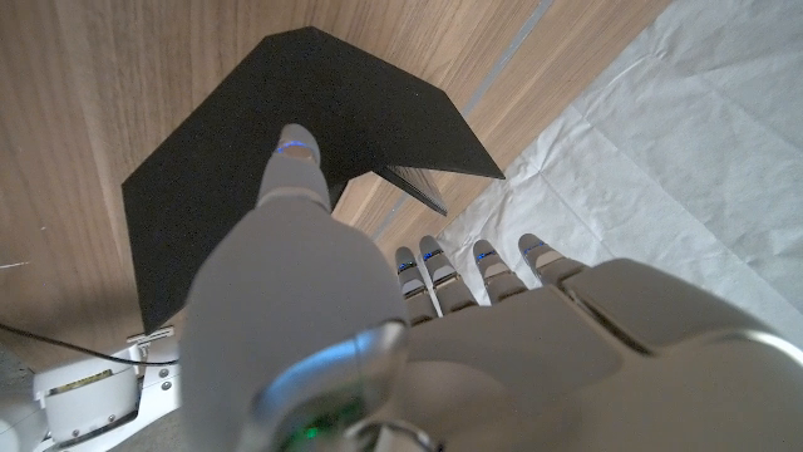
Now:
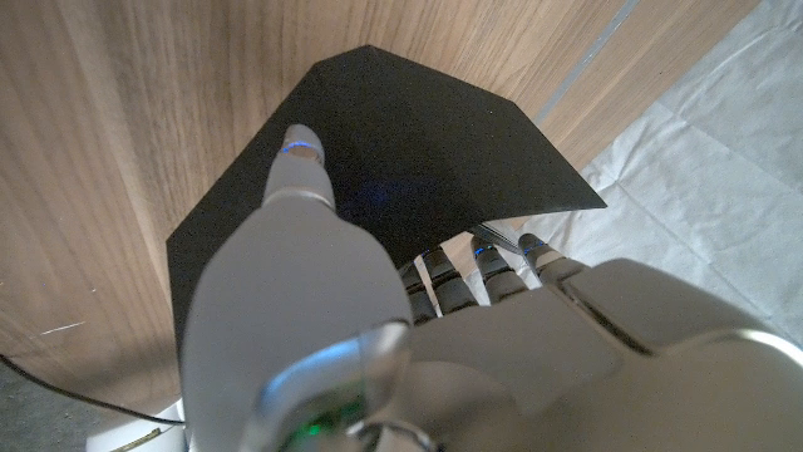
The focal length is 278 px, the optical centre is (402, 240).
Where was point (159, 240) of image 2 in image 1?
[115, 183]
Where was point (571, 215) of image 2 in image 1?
[504, 199]
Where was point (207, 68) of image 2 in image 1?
[170, 29]
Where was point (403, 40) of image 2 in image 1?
[342, 25]
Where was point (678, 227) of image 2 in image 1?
[581, 211]
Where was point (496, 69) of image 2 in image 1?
[425, 60]
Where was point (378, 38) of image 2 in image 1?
[320, 21]
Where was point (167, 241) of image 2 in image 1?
[123, 185]
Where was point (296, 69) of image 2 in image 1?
[249, 39]
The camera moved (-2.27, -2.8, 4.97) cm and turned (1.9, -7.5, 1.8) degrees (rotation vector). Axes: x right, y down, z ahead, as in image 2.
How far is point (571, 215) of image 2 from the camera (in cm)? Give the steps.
Match in image 1: (504, 199)
Lens distortion: small
With the camera's turn undone = (504, 199) rotated by (-1.9, 7.5, -1.8) degrees = (546, 202)
Disparity in x = 546 - 571 = -25 px
Pixels from centre = 546 - 402 = 144 px
Depth = (focal length * move right - pixels from centre * move ahead) / disparity = (278 * (-2.27) - 144 * 4.97) / (-25) = (-631.06 - 715.68) / (-25) = -1346.74 / (-25) = 53.9 cm
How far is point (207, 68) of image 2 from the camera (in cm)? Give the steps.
Match in image 1: (170, 29)
Lens distortion: small, but non-square pixels can throw off triangulation
Depth: about 14.0 cm
